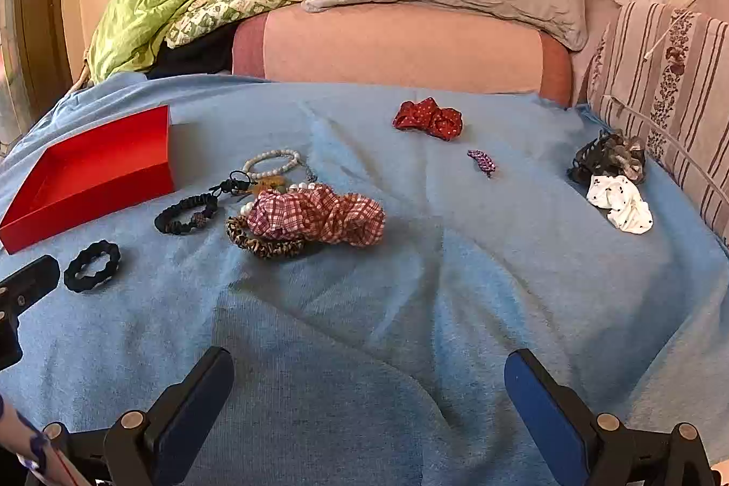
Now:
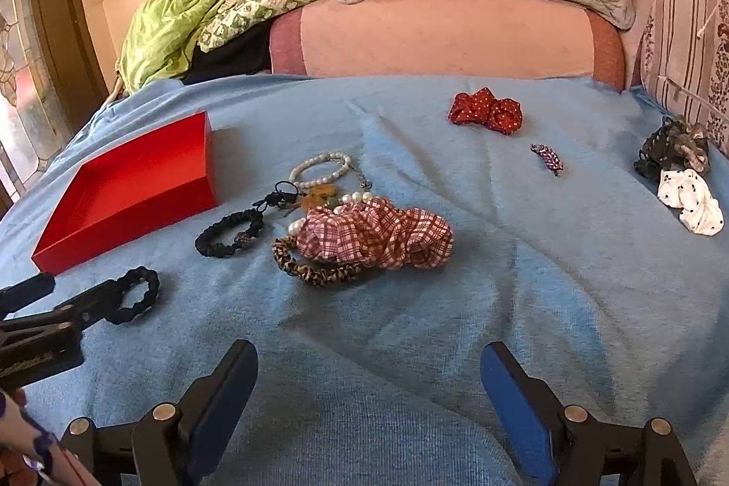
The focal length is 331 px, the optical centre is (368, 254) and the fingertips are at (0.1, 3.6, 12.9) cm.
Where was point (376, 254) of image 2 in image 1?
[317, 228]
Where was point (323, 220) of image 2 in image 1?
[272, 198]
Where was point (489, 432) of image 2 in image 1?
[415, 379]
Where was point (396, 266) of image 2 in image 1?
[333, 240]
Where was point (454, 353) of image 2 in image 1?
[383, 316]
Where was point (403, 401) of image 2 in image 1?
[337, 351]
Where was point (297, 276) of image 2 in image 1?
[247, 248]
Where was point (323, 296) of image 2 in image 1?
[269, 266]
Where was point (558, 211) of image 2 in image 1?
[487, 206]
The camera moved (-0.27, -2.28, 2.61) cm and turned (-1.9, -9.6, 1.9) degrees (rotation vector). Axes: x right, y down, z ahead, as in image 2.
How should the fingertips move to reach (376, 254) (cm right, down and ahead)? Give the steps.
Match in image 1: (317, 228)
Lens distortion: small
With the camera's turn undone = (317, 228) rotated by (1.9, 9.6, -1.9) degrees = (372, 218)
Parallax in y = 218 - 254 = -36 px
Pixels from centre = 218 - 254 = -36 px
Depth = (focal length · move down - pixels from centre · move ahead) / parallax = (331 · (-2.28) - (-36) · 2.61) / (-36) = (-754.68 - (-93.96)) / (-36) = -660.72 / (-36) = 18.4 cm
Right of the camera = (x - centre x) · depth / focal length = (376 - 368) · 18.4 / 331 = 0.4 cm
Down from the camera = (y - centre y) · depth / focal length = (254 - 254) · 18.4 / 331 = 0.0 cm
From the fingertips = (right, down, depth) - fingertips = (0.4, 0.0, 18.4) - (0.1, 3.6, 12.9) = (0.3, -3.6, 5.5) cm
Between the fingers? no
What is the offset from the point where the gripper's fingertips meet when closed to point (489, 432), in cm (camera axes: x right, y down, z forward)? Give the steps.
Match in image 1: (415, 379)
Lens distortion: too large to triangulate
Depth ≈ 12.6 cm
Right of the camera ≈ 5.5 cm
Down from the camera ≈ 8.0 cm
From the fingertips = (right, down, depth) - fingertips = (5.5, 8.0, 12.6) - (0.1, 3.6, 12.9) = (5.4, 4.4, -0.3) cm
Between the fingers? no
